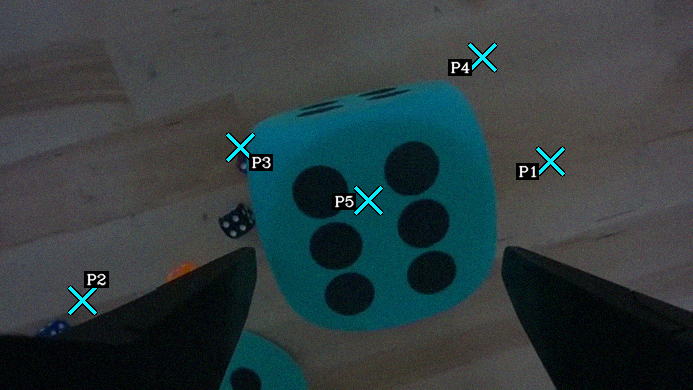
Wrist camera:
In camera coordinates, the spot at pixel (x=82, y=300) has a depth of 20.2 cm.
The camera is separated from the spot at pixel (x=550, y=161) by 19.7 cm.
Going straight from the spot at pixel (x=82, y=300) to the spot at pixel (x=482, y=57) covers 25.9 cm.
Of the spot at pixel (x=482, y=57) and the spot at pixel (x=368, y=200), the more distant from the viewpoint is the spot at pixel (x=482, y=57).
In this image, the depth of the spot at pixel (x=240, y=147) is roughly 17.4 cm.
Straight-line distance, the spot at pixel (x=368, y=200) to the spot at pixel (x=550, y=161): 14.1 cm.
